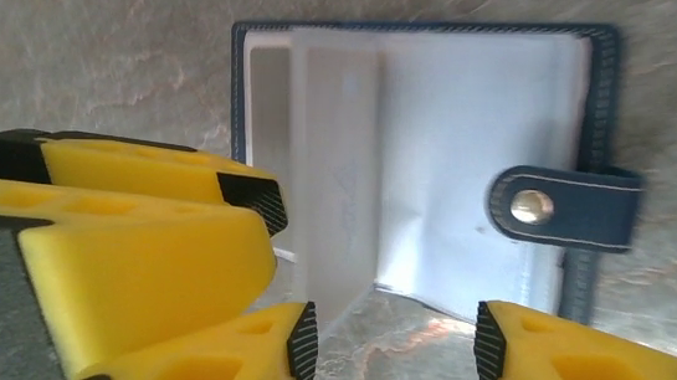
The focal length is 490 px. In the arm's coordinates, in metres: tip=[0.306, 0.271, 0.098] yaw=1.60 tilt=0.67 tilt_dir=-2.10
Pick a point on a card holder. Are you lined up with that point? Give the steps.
Card holder: at (409, 138)
Going straight down, the gripper lands at: (504, 241)
Offset right in the picture ~ -0.041 m
Offset up in the picture ~ 0.026 m
Picture right, in the arm's axes = (cos(yaw), sin(yaw)) = (cos(1.60), sin(1.60)) = (-0.029, 1.000)
Picture up, in the arm's axes = (-sin(yaw), cos(yaw)) = (-1.000, -0.029)
Move = offset right * picture right + offset up * picture up = -0.041 * (-0.029, 1.000) + 0.026 * (-1.000, -0.029) = (-0.025, -0.042) m
Target = tip + move = (0.306, 0.271) + (-0.025, -0.042) = (0.281, 0.229) m
Distance to move = sqrt((-0.025)**2 + (-0.042)**2) = 0.049 m
Lined up (within 0.02 m)? 0.049 >= 0.02, so no
